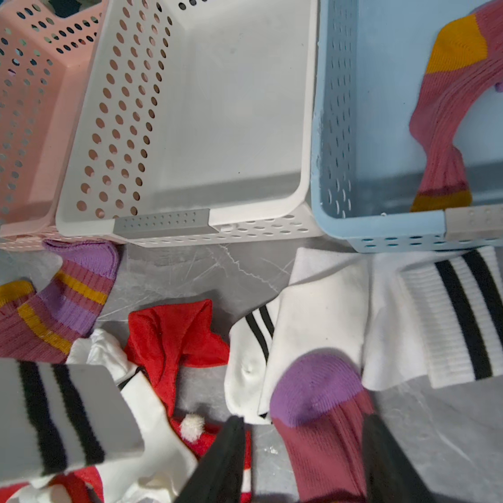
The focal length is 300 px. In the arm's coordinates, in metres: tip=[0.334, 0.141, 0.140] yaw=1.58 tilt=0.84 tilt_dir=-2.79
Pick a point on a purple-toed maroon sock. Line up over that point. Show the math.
Purple-toed maroon sock: pixel (316, 393)
Where the gripper would land: (358, 397)
Gap right in the picture ≈ -0.027 m
Gap up in the picture ≈ 0.001 m
Picture right, in the arm's axes = (cos(yaw), sin(yaw)) = (cos(1.58), sin(1.58)) = (-0.009, 1.000)
Picture up, in the arm's axes = (-sin(yaw), cos(yaw)) = (-1.000, -0.009)
Move = gap right · picture right + gap up · picture up = -0.027 · (-0.009, 1.000) + 0.001 · (-1.000, -0.009) = (-0.001, -0.027) m
Goal = tip + move = (0.334, 0.141) + (-0.001, -0.027) = (0.333, 0.114) m
Length of the move = √((-0.001)² + (-0.027)²) = 0.027 m
Already lined up (within 0.02 m)? 0.027 ≥ 0.02, so no
